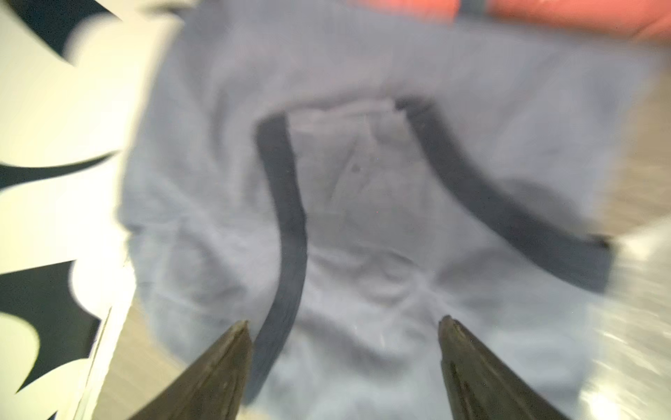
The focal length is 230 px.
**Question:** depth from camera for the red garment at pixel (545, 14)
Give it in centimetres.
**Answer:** 12.4

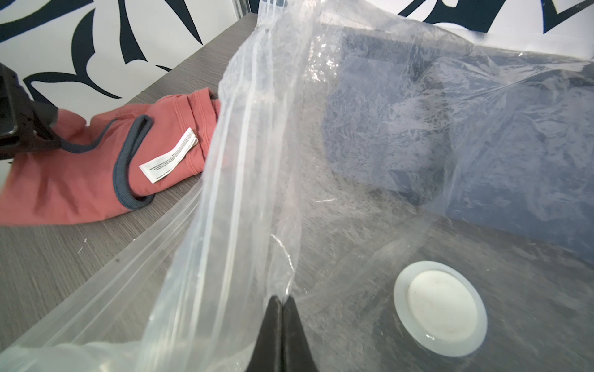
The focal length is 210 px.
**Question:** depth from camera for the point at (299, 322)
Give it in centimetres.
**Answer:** 7.7

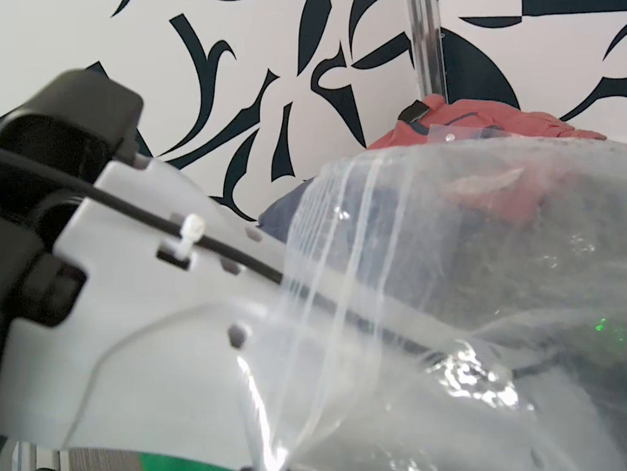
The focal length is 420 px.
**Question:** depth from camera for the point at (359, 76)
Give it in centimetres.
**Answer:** 67.3

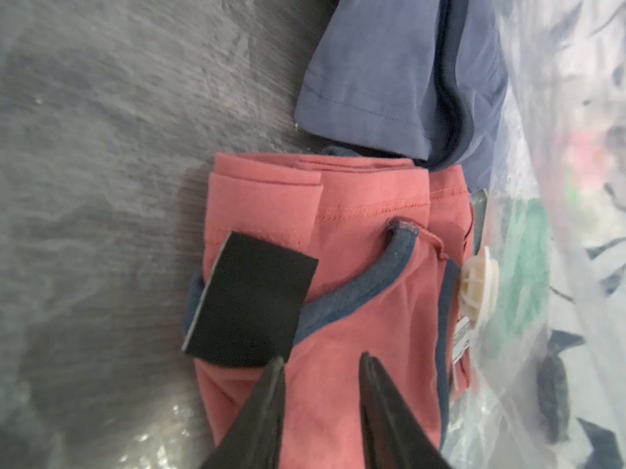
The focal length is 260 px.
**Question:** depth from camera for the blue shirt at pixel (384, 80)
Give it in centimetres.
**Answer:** 13.2

